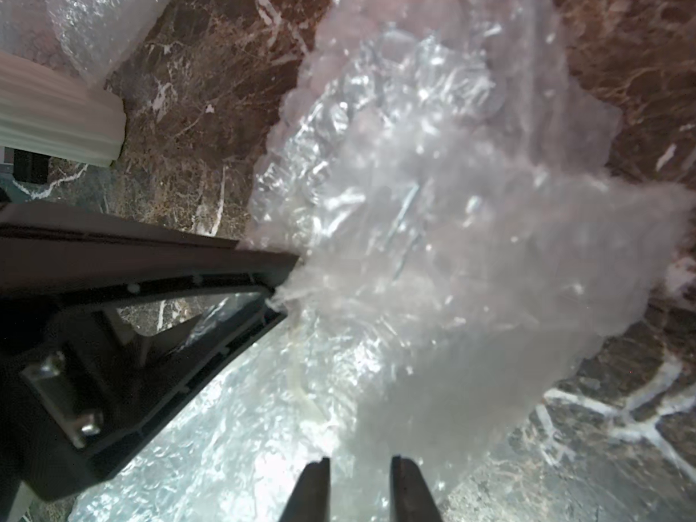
> i need the depth for the spot at 580,358
It's about 13.4 centimeters away.
> i need the depth for the spot at 691,409
It's about 11.7 centimeters away.
> i need the depth for the spot at 461,508
It's about 15.6 centimeters away.
> i need the depth for the spot at 140,37
It's about 28.6 centimeters away.
> i need the depth for the spot at 189,33
It's about 27.5 centimeters away.
> i need the depth for the spot at 650,102
It's about 12.5 centimeters away.
